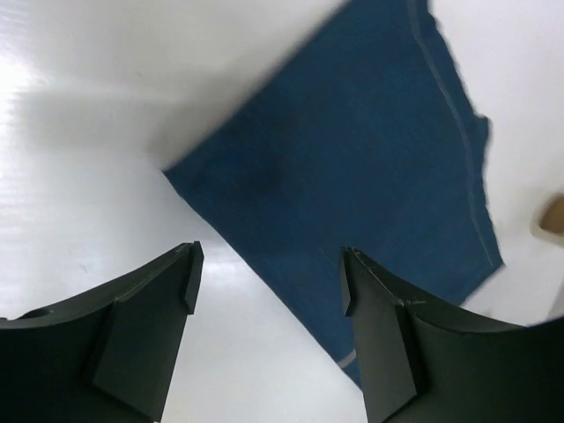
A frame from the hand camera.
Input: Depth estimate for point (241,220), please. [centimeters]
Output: around 22.4 centimetres
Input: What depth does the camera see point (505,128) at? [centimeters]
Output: around 34.2 centimetres
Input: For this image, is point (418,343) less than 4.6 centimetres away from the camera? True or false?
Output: false
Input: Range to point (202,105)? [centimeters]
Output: around 18.9 centimetres
